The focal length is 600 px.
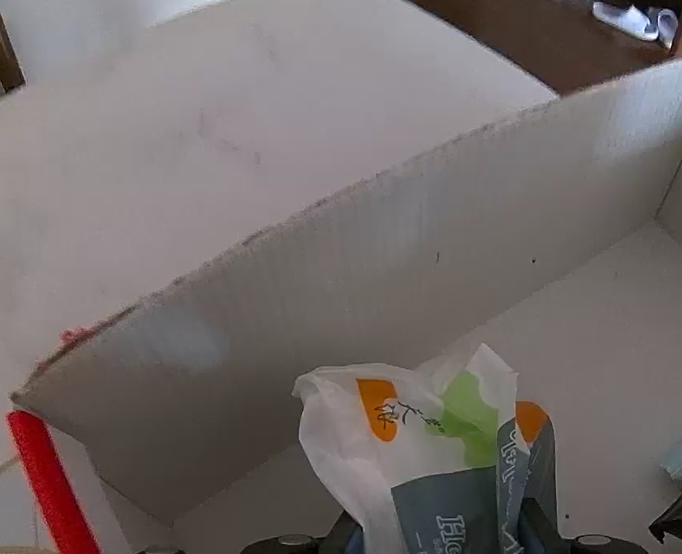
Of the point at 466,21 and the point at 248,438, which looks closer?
the point at 248,438

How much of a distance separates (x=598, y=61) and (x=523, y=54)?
0.234 metres

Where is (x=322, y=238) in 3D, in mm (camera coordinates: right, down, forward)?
(-5, -10, 160)

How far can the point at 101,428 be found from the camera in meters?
0.154

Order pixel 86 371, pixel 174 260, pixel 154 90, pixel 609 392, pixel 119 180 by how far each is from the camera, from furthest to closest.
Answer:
pixel 154 90
pixel 119 180
pixel 174 260
pixel 609 392
pixel 86 371

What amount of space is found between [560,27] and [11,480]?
1.971m

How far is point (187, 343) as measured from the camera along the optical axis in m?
0.156

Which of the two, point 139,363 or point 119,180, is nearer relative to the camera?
point 139,363

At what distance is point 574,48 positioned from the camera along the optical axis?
5.581ft

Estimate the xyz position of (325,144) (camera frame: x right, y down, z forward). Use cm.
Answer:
(-1.0, -7.4, 33.5)

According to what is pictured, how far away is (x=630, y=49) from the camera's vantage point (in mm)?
1698

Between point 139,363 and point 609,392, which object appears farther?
point 609,392

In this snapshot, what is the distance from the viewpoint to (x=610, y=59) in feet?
5.452

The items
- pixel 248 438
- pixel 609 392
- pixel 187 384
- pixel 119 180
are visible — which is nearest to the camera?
pixel 187 384

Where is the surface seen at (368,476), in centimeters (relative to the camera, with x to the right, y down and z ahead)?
(0.6, 4.6, 13.6)

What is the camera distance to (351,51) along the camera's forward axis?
0.390 metres

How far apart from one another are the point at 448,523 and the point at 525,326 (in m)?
0.139

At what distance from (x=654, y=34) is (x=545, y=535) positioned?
6.681 feet

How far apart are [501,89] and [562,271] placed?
15.1 centimetres

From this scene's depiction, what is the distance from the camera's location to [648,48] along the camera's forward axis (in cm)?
170.1

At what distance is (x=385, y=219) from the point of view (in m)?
0.169

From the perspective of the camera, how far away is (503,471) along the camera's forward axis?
0.421 feet

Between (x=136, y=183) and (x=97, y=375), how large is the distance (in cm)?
21.0
